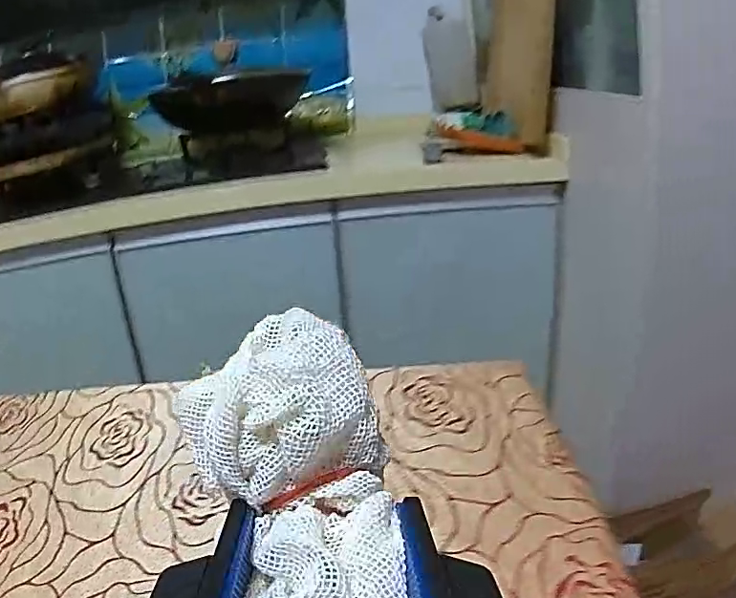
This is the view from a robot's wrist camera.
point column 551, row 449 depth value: 40.2cm
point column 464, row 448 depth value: 41.4cm
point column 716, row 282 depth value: 73.6cm
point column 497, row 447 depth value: 41.1cm
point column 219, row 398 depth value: 12.1cm
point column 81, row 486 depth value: 38.8cm
